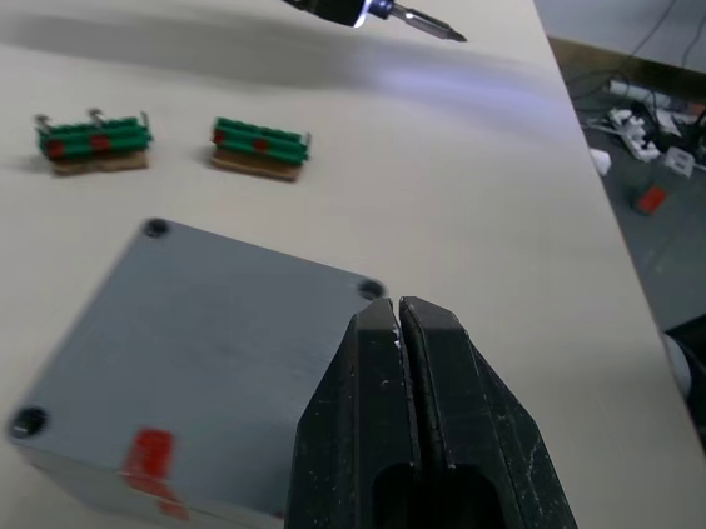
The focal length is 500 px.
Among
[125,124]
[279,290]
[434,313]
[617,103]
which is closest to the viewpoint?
[434,313]

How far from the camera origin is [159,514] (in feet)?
0.40

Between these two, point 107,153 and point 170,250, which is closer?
point 170,250

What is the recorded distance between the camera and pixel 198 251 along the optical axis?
5.41 inches

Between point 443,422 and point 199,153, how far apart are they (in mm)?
205

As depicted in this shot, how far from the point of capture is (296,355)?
0.12 metres

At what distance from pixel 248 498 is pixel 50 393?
0.05 m

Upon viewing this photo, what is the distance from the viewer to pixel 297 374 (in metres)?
0.12

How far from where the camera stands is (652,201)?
1.16 metres

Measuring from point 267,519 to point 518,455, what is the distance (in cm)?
6.2

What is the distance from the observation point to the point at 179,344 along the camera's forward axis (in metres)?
0.12

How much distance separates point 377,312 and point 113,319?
6.8 cm

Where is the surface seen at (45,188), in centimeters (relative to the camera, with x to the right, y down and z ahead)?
(-12.9, -3.2, 20.4)

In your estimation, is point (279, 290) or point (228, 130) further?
point (228, 130)

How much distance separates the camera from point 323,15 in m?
0.28

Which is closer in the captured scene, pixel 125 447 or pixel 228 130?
pixel 125 447

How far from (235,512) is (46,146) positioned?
17.8cm

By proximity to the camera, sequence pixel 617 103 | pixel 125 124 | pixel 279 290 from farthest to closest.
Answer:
pixel 617 103, pixel 125 124, pixel 279 290

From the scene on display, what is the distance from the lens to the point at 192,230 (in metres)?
0.14

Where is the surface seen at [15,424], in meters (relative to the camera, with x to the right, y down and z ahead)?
(-0.071, 0.034, 0.101)

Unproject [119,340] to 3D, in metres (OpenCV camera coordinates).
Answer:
(-0.056, 0.018, 0.117)

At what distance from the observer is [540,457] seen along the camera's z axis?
6.1cm

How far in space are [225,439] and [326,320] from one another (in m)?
0.04
